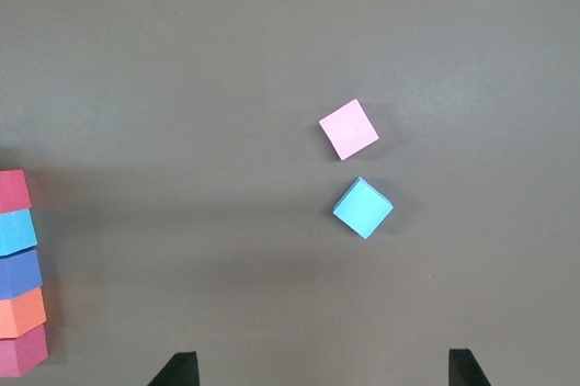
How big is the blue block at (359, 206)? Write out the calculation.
Real size ≈ 6.2 cm
Opposite edges: (345, 194), (380, 223)
Size in pixels = √((380 - 345)² + (223 - 194)²) = 45 px
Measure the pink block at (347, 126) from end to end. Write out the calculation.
Real size ≈ 5.9 cm
Opposite edges: (337, 110), (360, 148)
Size in pixels = √((360 - 337)² + (148 - 110)²) = 44 px
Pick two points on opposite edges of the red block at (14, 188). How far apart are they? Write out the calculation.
Real size ≈ 6.1 cm
Opposite edges: (14, 170), (14, 211)
Size in pixels = 211 - 170 = 41 px
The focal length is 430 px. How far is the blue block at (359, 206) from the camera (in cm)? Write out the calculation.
Depth = focal length × real size / size in pixels = 430 × 6.2 / 45 = 59.2 cm
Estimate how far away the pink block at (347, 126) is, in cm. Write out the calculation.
Depth = focal length × real size / size in pixels = 430 × 5.9 / 44 = 57.7 cm
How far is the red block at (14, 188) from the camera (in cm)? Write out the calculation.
Depth = focal length × real size / size in pixels = 430 × 6.1 / 41 = 64.0 cm
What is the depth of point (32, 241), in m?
0.658
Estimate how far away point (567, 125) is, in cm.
62.0
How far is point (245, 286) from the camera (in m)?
0.670
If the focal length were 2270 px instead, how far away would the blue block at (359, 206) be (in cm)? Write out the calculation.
Depth = focal length × real size / size in pixels = 2270 × 6.2 / 45 = 312.8 cm
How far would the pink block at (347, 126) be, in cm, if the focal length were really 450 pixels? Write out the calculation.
Depth = focal length × real size / size in pixels = 450 × 5.9 / 44 = 60.3 cm
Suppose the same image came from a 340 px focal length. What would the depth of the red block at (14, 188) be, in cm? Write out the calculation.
Depth = focal length × real size / size in pixels = 340 × 6.1 / 41 = 50.6 cm
